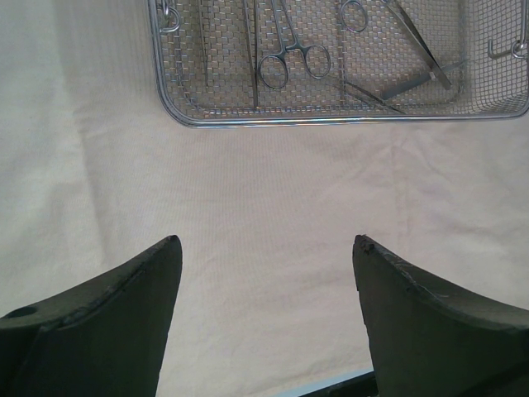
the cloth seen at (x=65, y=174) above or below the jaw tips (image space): Above.
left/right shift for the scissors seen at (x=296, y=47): Right 1.0 inches.
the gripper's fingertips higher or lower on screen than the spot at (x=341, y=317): Higher.
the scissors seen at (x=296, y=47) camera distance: 12.8 inches.
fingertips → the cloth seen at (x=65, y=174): 8.0 inches.
